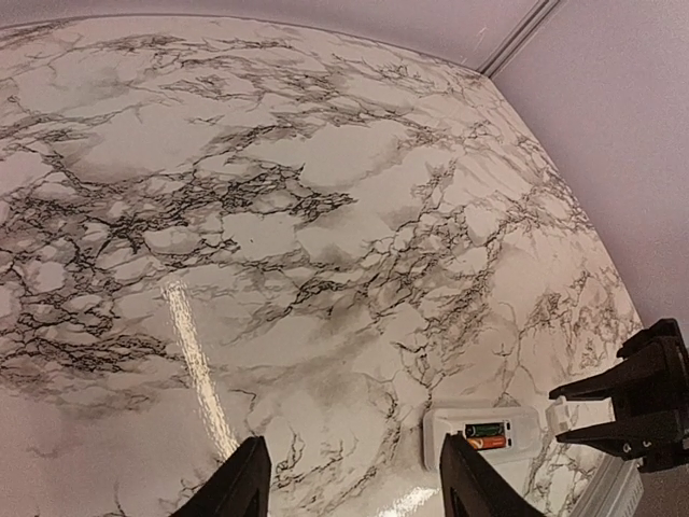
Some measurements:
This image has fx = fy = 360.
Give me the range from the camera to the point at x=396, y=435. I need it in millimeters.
238
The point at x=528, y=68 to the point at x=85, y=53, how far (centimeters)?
84.4
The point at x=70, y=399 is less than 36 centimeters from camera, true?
Yes.
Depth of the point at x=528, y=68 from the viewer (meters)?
0.691
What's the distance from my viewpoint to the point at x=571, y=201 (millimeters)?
607
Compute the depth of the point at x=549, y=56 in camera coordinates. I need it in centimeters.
64.1
